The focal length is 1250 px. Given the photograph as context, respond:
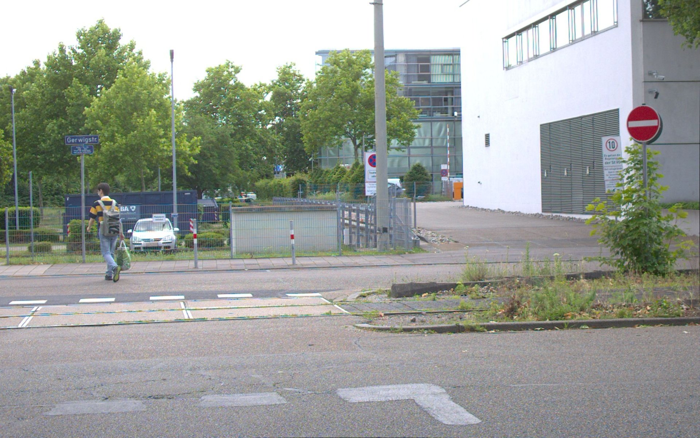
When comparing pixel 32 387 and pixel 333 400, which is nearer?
pixel 333 400

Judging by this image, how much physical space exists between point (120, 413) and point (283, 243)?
25655mm

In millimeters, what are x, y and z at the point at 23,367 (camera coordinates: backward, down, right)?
(-11159, 1350, -2899)

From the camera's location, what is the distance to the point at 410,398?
9.00m

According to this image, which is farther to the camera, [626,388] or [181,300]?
[181,300]

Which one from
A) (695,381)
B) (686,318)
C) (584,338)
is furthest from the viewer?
(686,318)

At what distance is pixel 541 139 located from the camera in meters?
48.5

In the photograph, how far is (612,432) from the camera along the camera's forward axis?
7.72 meters

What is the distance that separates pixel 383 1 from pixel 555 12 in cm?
1769

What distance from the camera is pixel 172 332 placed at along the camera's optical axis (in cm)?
1398

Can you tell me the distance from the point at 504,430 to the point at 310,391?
1.96 meters

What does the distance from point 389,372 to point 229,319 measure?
5.31 metres

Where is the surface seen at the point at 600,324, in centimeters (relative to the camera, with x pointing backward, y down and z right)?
(-1323, 116, 268)

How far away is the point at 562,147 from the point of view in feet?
151

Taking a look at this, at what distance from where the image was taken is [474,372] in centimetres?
1016

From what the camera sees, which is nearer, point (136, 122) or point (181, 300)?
point (181, 300)

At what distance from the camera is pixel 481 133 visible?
58.9m

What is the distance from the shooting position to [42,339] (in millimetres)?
13587

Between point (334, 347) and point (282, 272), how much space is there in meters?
12.4

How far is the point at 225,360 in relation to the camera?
37.0 feet

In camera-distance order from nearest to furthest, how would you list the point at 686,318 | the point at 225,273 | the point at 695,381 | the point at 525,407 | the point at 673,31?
the point at 525,407 < the point at 695,381 < the point at 686,318 < the point at 225,273 < the point at 673,31

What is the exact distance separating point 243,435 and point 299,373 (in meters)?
2.56

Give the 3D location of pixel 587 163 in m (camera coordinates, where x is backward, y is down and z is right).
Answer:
(-42.92, -1.75, 8.25)
